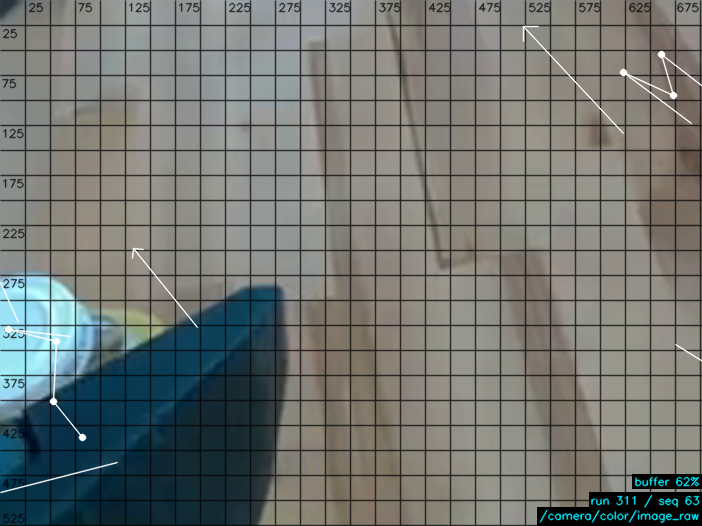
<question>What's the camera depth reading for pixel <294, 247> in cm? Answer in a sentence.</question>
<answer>Pixel <294, 247> appears at a camera distance of 45.7 centimetres.</answer>
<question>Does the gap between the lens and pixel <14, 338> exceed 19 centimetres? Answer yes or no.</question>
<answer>yes</answer>
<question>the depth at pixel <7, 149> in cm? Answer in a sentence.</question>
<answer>From the viewpoint of this photo, pixel <7, 149> is 53.0 centimetres away.</answer>
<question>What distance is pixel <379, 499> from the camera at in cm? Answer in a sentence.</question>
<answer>The distance from the camera to pixel <379, 499> is 38.4 centimetres.</answer>
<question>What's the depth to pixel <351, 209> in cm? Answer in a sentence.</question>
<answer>Pixel <351, 209> sits 46.1 centimetres from the camera.</answer>
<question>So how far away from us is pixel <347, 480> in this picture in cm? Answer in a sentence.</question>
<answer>The distance between the camera and pixel <347, 480> comes out to 39.1 centimetres.</answer>
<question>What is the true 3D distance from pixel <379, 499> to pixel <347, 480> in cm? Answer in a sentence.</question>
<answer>Going straight from pixel <379, 499> to pixel <347, 480> covers 1.4 centimetres.</answer>
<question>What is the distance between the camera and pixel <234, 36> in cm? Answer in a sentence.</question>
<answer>The camera depth at pixel <234, 36> is 54.1 centimetres.</answer>
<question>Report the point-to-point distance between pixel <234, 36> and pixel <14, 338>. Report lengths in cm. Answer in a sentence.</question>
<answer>The Euclidean distance from pixel <234, 36> to pixel <14, 338> measures 26.2 centimetres.</answer>
